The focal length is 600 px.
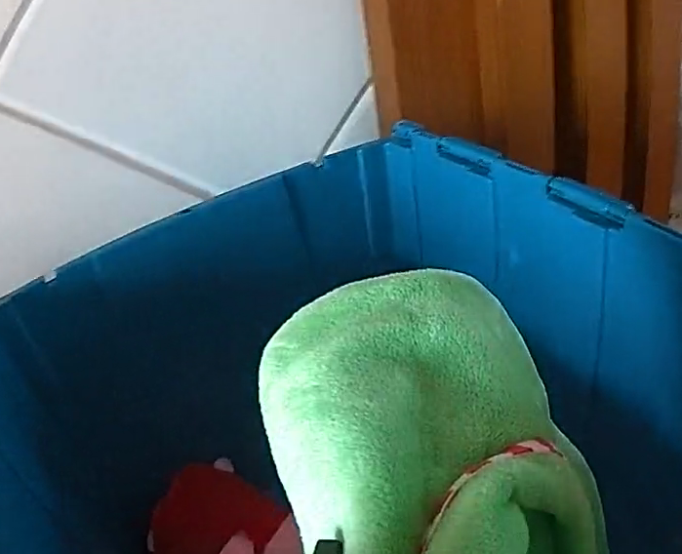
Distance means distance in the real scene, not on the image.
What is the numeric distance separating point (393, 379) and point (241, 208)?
35.7 centimetres

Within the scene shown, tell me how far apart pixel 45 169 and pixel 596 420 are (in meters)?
0.560

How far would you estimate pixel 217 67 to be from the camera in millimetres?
608

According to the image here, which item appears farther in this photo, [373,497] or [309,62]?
[309,62]

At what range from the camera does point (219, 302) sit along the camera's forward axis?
1.552 feet

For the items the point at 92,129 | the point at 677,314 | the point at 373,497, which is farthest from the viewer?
the point at 92,129

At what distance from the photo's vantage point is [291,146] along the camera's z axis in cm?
67.7

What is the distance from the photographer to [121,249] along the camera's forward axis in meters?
0.425

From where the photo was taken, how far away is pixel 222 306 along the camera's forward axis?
47.6cm

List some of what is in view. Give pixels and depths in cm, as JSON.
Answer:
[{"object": "green plush toy", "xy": [411, 431], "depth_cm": 11.8}, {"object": "open blue plastic crate", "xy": [89, 373], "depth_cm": 43.5}]

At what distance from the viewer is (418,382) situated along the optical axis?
126 mm

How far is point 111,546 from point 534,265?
0.362 meters

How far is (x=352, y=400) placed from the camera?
0.398 ft

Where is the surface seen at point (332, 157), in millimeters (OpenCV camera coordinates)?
(-8, -97, 477)

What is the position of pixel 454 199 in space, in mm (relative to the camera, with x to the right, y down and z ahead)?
(78, -56, 418)

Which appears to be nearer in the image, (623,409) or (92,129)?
(623,409)

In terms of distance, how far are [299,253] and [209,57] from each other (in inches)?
10.42

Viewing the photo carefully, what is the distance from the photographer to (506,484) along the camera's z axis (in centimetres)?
10.5
